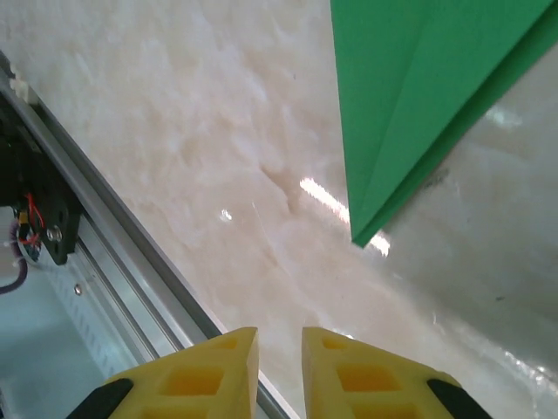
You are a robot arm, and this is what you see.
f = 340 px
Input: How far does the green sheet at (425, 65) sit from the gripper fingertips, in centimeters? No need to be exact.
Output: 9 centimeters.
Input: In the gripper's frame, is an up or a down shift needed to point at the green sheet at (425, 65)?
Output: Up.
